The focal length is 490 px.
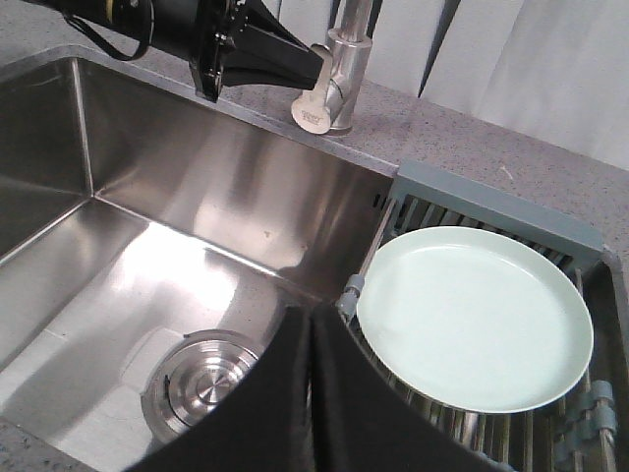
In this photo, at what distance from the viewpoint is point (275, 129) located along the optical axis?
0.50m

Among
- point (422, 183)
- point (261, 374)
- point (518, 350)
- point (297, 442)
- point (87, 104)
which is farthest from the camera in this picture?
point (87, 104)

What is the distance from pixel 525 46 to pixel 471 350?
13.87 inches

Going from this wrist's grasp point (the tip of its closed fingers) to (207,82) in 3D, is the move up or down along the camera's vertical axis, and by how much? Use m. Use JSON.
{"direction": "up", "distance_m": 0.132}

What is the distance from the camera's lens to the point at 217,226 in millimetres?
599

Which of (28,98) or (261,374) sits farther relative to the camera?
(28,98)

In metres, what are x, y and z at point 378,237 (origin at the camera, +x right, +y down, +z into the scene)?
(0.055, 0.013, 0.418)

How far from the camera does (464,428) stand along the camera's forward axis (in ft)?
1.15

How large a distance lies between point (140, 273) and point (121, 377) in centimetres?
13.3

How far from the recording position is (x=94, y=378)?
46.3 centimetres

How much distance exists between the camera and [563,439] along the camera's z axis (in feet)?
1.11

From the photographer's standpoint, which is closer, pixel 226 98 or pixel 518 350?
pixel 518 350

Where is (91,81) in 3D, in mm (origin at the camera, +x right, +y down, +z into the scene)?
(-247, -157, 544)

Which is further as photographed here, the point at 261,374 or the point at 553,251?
the point at 553,251

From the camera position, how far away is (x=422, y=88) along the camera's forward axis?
1.996ft

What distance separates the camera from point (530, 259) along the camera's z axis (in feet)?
1.43

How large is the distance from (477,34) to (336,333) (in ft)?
1.73

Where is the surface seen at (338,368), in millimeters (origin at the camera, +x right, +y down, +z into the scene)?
(4, 26, 87)

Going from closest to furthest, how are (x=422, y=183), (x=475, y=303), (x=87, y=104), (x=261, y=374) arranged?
(x=261, y=374) < (x=475, y=303) < (x=422, y=183) < (x=87, y=104)

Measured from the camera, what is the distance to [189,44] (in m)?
0.34

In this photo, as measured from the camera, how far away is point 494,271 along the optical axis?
44.1 cm

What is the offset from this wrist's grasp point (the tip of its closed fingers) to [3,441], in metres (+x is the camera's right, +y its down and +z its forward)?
(-0.160, 0.082, 0.130)

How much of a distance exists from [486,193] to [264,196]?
232mm

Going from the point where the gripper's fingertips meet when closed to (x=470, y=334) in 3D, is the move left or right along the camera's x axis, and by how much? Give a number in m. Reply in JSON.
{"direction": "right", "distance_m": 0.123}

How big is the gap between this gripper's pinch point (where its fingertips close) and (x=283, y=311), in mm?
447

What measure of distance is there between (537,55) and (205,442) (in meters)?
0.58

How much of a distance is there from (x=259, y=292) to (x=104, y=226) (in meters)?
0.22
